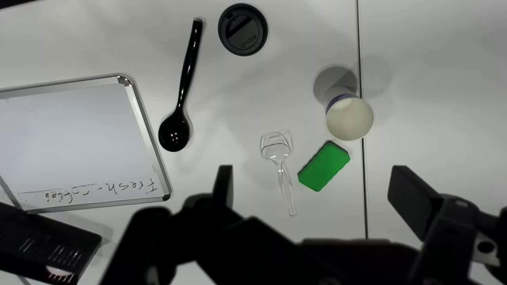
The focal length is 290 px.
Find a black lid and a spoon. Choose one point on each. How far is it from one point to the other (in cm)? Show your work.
Black lid: at (242, 29), depth ~ 47.2 cm
Spoon: at (186, 76), depth ~ 51.4 cm
Gap in the image plane ~ 12.1 cm
Depth gap = 51.4 - 47.2 = 4.2 cm
Total distance = sqrt(gap in the image plane**2 + depth gap**2) = sqrt(12.1**2 + 4.2**2) = 12.8 cm
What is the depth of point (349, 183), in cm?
62.7
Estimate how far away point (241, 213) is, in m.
0.677
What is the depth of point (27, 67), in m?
0.512
